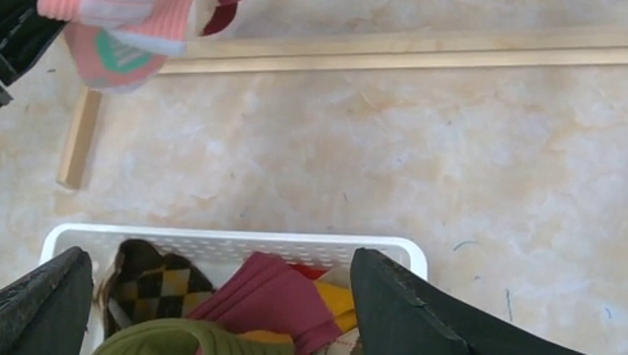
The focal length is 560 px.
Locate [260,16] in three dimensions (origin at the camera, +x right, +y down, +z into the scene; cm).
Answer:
(-5.7, -16.8, 57.6)

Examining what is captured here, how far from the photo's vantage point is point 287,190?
0.50 metres

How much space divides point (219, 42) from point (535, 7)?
28.9 centimetres

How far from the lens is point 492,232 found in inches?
18.24

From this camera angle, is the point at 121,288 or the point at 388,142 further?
the point at 388,142

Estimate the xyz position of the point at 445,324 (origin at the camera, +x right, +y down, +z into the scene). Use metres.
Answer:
(0.021, 0.024, 0.095)

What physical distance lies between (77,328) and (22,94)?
554 millimetres

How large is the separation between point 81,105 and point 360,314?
486 mm

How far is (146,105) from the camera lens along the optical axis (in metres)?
0.56

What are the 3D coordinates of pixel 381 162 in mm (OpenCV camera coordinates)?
(57, -13, 499)

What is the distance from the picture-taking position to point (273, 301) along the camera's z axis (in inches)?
16.06

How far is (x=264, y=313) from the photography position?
0.41 meters

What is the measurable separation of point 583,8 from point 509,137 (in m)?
0.14

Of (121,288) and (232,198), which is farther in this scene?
(232,198)

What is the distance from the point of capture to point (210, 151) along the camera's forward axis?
0.53 metres

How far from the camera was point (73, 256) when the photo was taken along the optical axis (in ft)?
0.42

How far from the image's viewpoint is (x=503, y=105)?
0.50 meters

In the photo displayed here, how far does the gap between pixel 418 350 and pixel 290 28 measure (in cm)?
49.7

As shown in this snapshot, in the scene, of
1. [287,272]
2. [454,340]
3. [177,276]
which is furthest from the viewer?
[177,276]

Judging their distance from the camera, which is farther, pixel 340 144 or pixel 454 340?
pixel 340 144

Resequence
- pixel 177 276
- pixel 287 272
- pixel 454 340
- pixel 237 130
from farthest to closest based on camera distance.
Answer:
pixel 237 130 > pixel 177 276 > pixel 287 272 > pixel 454 340

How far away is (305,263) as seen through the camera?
0.44 meters

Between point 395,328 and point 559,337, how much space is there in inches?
14.26
